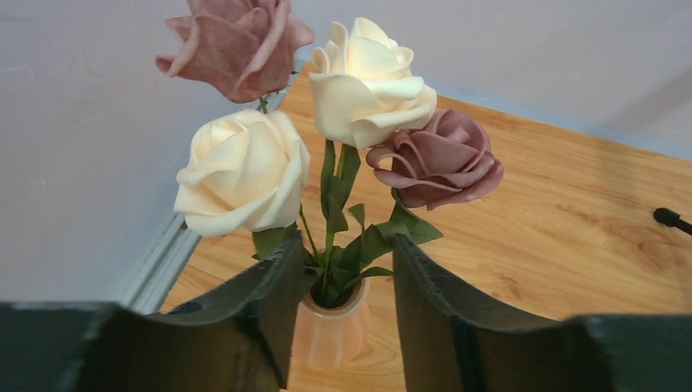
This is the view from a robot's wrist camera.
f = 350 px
Sweeping across the image from its right edge, which of the dusty purple rose seen at [448, 171] or the vase would the gripper draw level with first?
The dusty purple rose.

Nudge the dusty purple rose seen at [448, 171] a little rightward in the picture: are the white rose seen at [243, 175] and the dusty purple rose seen at [448, 171] then further apart or closer together?
Further apart.

Which of the vase or the white rose seen at [243, 175] would a ball rolled straight from the camera at constant speed hit first, if aimed at each in turn?
The white rose.

